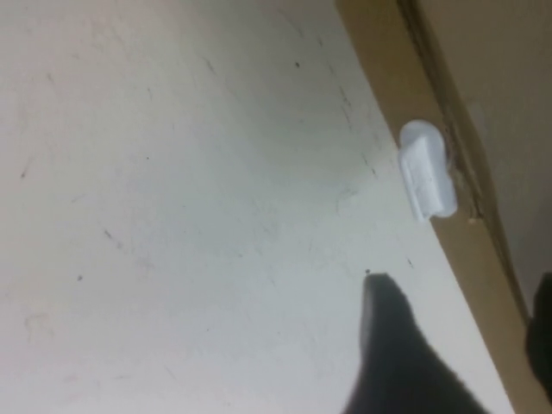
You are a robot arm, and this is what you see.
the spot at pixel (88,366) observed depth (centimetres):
25.6
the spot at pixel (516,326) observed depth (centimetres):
19.7
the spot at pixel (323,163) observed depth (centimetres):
35.1
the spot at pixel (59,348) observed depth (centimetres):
24.8
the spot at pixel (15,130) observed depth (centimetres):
23.8
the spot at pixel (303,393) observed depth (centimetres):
33.7
